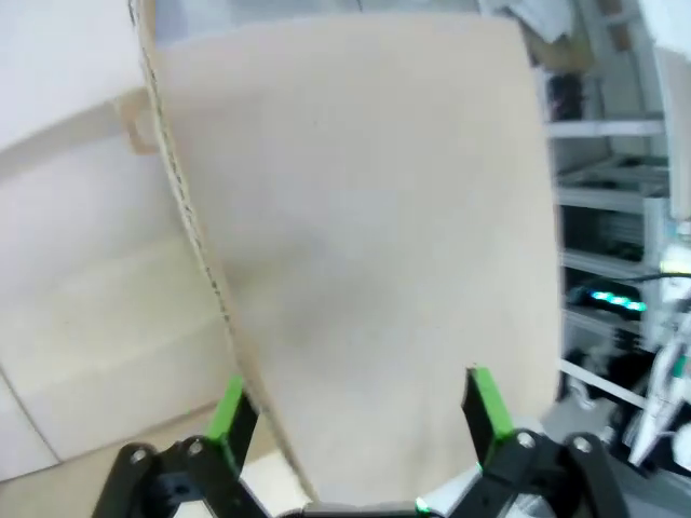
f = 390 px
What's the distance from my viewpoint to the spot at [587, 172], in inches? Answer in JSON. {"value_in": 58.4}
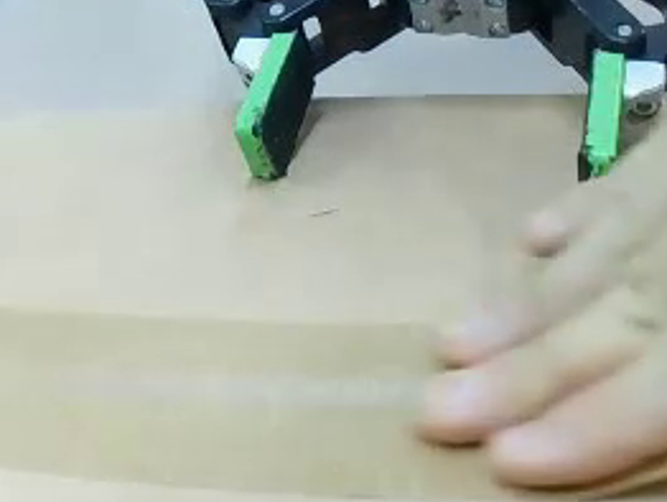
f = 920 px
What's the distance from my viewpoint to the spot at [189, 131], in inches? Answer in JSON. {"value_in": 11.3}
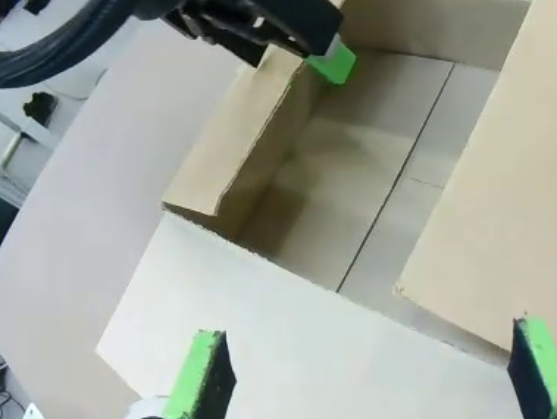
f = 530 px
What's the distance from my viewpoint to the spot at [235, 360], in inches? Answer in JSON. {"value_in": 13.1}
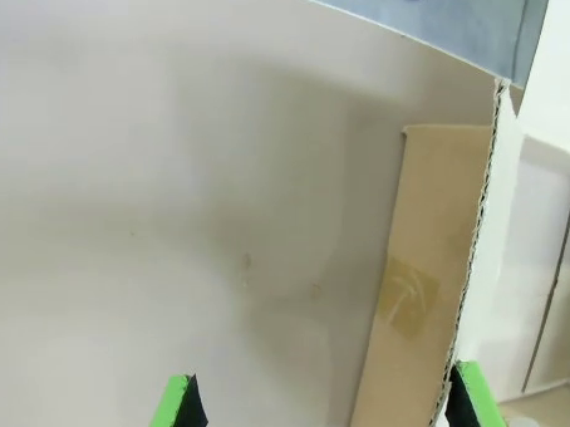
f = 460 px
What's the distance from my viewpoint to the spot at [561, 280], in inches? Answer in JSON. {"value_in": 16.3}
